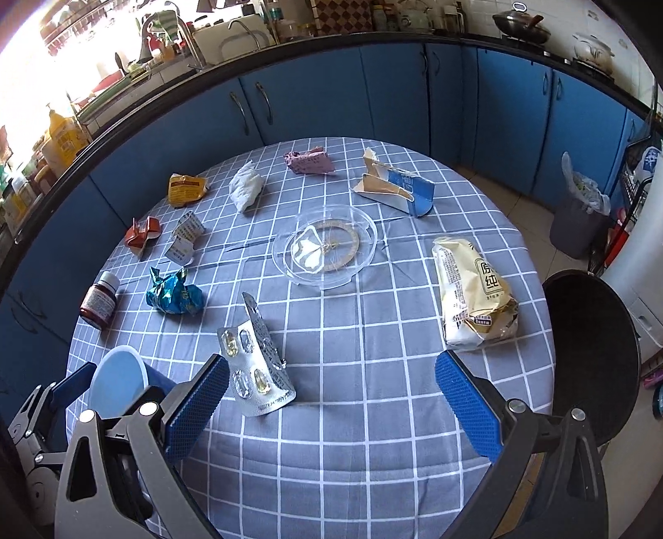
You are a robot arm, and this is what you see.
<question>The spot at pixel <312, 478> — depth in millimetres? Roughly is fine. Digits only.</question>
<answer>112</answer>
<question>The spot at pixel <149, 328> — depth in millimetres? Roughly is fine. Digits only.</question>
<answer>208</answer>
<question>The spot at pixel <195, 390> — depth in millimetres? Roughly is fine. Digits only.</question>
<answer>77</answer>
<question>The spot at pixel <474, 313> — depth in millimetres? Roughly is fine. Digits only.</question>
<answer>137</answer>
